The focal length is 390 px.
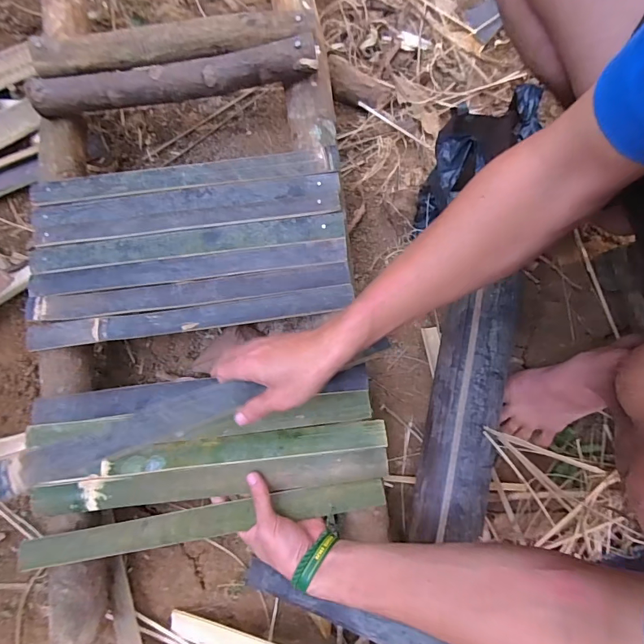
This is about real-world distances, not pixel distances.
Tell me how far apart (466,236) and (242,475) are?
0.350 meters

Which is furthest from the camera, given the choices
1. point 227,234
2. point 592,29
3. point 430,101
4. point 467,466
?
point 430,101

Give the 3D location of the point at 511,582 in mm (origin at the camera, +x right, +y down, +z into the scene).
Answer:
(151, 207, 312)

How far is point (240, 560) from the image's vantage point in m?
0.531

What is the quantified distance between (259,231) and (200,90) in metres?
0.213

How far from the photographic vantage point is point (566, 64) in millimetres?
375

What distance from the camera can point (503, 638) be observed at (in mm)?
295

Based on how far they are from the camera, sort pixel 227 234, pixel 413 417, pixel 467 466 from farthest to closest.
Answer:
1. pixel 413 417
2. pixel 227 234
3. pixel 467 466

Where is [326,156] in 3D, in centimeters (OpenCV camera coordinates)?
(0.6, -21.7, 51.3)

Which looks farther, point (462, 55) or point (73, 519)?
point (462, 55)

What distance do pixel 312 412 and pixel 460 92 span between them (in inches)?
22.13

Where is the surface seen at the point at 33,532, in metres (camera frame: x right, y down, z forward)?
(-0.377, 0.274, 0.510)

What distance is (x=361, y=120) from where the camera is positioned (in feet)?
2.124

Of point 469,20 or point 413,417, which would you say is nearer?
point 413,417

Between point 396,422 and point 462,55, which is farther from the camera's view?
point 462,55

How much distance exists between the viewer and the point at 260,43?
0.518 metres

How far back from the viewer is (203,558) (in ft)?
1.753

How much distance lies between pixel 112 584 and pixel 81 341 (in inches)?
12.34

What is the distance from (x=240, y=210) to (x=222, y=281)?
3.83 inches

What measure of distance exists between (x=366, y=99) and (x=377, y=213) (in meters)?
0.178

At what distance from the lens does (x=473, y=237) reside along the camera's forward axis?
1.037ft

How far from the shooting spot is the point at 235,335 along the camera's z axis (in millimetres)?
568

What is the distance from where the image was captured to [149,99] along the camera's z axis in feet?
1.721
